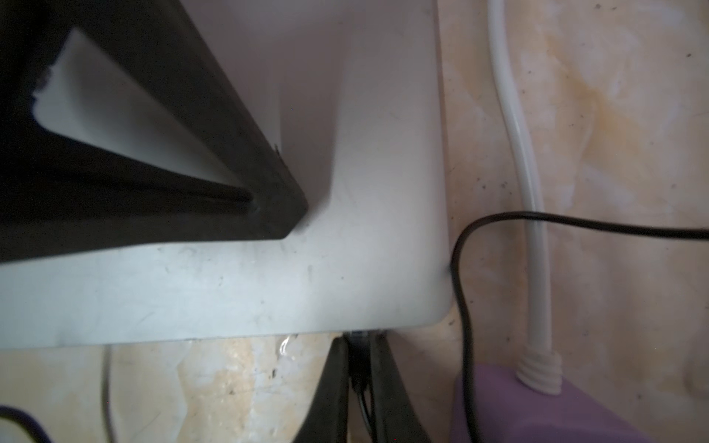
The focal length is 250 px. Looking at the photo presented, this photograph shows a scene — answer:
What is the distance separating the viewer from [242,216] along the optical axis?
7.0 centimetres

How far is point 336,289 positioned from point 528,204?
0.083 metres

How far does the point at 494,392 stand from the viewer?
0.276 feet

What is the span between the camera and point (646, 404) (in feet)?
0.329

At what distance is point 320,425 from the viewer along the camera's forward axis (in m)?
0.062

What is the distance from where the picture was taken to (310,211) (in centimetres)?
9.3

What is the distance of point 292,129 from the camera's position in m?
0.095

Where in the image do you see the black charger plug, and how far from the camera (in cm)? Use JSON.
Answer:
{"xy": [359, 361], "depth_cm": 9.4}

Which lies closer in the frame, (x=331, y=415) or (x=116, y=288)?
(x=331, y=415)

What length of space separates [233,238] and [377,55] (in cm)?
8.2

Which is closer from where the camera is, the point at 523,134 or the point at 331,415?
the point at 331,415

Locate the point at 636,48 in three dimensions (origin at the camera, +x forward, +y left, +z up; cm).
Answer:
(11.3, -12.8, 7.2)

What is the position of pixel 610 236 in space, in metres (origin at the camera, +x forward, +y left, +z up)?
(0.106, -0.108, -0.007)

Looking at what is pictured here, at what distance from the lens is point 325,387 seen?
7.4cm

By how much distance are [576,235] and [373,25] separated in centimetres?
11.8

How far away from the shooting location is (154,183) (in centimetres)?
6.3

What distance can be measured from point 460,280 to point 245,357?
92 mm

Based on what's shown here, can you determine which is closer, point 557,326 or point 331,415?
point 331,415
